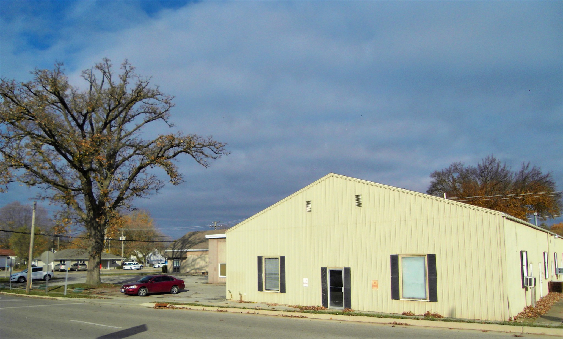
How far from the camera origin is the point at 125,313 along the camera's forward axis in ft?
63.3

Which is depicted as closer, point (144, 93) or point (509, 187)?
point (144, 93)

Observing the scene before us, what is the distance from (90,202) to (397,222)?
25620mm

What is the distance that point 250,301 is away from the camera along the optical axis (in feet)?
76.7

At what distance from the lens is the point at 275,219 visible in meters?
23.0

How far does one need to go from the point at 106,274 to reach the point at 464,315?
59.8 metres

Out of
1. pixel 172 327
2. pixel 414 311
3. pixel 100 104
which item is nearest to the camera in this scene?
pixel 172 327

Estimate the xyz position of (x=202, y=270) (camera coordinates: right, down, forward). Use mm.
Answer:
(-11249, 14370, 58375)

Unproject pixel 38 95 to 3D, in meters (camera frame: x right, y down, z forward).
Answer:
(-17.67, -5.39, 29.70)

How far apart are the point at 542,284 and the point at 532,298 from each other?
516cm

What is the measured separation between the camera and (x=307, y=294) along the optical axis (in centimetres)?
2105

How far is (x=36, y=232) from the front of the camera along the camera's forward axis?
73.9 m

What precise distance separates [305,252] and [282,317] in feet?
14.2

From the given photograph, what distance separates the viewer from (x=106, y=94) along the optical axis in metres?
33.9

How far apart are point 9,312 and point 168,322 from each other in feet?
30.3

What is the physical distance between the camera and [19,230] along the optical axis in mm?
75562

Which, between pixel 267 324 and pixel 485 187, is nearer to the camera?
pixel 267 324

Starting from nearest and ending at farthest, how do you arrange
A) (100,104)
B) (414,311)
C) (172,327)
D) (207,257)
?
(172,327) < (414,311) < (100,104) < (207,257)

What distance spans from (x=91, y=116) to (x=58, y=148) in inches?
155

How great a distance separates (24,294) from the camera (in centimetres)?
3134

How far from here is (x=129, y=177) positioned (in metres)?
33.7

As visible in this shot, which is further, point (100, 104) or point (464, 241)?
point (100, 104)

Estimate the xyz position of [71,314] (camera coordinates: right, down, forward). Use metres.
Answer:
(-9.75, 6.70, 18.98)
